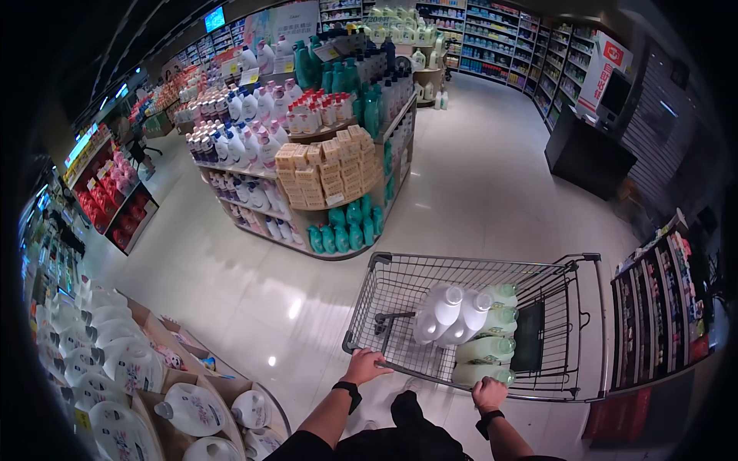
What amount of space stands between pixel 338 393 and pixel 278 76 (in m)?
1.40

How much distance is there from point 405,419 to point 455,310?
2.386 feet

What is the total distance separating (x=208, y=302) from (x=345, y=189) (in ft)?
4.86

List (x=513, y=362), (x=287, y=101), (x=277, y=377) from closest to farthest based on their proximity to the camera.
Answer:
(x=513, y=362) < (x=287, y=101) < (x=277, y=377)

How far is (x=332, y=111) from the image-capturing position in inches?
37.43

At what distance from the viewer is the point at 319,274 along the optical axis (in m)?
1.65

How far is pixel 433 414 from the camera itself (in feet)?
3.46

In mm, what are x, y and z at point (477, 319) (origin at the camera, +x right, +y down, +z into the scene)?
(315, 260, 698)

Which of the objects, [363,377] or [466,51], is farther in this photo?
[466,51]

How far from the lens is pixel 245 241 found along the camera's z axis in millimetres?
1777

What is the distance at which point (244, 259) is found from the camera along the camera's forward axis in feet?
5.52

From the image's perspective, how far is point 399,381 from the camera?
1.25m

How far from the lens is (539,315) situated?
0.70 m

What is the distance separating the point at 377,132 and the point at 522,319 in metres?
1.13

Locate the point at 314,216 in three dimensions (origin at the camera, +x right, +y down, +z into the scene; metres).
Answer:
(-0.403, -0.144, 1.403)

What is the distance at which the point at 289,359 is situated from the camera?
127.6cm

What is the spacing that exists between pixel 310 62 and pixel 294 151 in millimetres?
495

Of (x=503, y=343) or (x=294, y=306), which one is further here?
(x=294, y=306)

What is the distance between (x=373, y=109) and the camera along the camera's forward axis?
103.1 cm

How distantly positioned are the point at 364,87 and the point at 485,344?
1.30 metres

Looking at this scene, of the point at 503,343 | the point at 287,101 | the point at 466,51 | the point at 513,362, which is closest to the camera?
the point at 503,343

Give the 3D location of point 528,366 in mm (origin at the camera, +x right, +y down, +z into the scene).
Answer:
(531, 455, 640)

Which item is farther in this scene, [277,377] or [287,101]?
[277,377]
